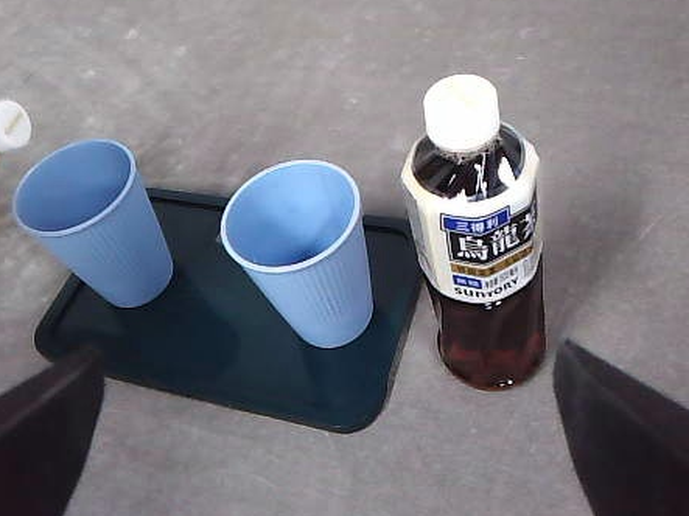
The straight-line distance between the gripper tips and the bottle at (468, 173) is 7.5 in.
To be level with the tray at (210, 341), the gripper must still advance 12.1 in.
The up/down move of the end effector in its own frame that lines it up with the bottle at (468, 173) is 1.0 in down.
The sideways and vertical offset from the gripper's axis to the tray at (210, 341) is 3.2 in left and 7.6 in down.
